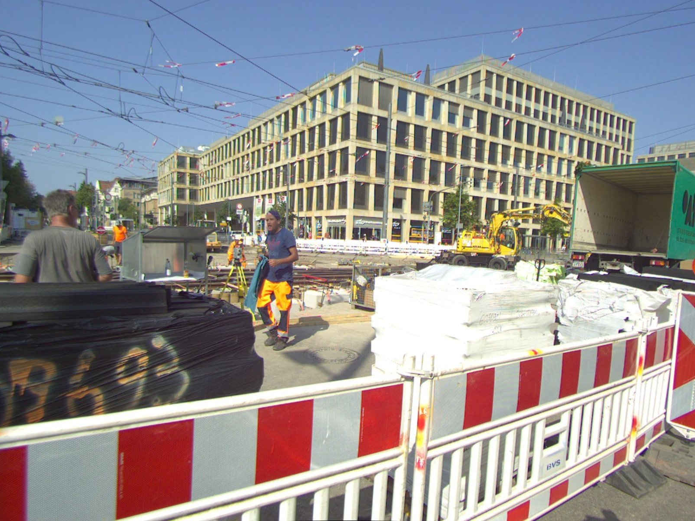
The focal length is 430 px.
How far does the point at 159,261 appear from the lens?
28.7 ft

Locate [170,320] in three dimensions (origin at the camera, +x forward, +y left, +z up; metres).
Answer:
(9.29, 3.86, -1.25)

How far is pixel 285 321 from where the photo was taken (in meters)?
6.02

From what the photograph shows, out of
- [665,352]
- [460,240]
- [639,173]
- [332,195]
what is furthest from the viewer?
[332,195]

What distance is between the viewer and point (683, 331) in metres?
3.32

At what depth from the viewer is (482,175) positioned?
59427 mm

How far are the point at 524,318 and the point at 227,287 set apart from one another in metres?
11.7

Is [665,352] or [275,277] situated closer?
[665,352]

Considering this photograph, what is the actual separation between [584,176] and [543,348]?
993cm

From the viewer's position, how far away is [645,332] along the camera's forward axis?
143 inches

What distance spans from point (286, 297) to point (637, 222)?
56.8 feet

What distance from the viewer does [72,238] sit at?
304cm

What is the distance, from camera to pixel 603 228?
15.8m

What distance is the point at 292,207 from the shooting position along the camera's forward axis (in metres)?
59.5

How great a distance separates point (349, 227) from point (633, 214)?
3289 cm

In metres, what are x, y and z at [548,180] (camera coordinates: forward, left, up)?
(68.15, -31.98, 12.18)

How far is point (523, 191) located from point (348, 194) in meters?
31.9

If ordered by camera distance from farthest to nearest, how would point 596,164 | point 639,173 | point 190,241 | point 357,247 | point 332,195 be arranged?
point 332,195 > point 357,247 > point 639,173 > point 596,164 > point 190,241

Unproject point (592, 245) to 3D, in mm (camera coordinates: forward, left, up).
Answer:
(15147, -8657, 504)

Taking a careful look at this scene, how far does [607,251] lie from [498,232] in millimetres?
15754

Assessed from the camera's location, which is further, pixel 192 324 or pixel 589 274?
pixel 589 274

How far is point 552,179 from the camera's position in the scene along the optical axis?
68185 mm

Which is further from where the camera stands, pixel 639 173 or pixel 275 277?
pixel 639 173
